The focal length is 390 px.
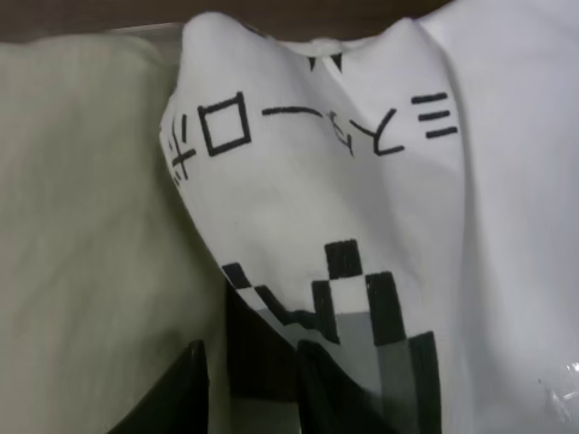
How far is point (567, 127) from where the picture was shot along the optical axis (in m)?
0.137

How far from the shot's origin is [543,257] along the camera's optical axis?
0.135 metres

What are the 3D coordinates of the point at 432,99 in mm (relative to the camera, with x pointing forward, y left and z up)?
(123, -44, 36)

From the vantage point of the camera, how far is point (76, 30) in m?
0.171

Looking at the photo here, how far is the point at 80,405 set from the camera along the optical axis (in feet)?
0.303

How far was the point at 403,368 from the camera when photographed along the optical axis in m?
0.092

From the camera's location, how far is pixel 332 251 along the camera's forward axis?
3.70 inches

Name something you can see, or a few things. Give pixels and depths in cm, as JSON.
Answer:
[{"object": "cream garment", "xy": [23, 217], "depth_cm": 9.8}, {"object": "white printed garment", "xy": [532, 181], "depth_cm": 13.7}]

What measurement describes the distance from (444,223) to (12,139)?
0.410 feet

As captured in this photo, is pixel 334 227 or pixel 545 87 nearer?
pixel 334 227

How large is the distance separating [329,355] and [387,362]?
1.3cm

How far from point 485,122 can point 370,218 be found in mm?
65

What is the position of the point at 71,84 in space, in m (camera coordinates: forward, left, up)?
(0.107, 0.062, 0.038)

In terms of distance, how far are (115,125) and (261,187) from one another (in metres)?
0.048

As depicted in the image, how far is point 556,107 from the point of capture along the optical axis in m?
0.137

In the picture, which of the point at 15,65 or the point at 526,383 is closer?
the point at 15,65

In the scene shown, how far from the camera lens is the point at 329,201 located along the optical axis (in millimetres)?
96
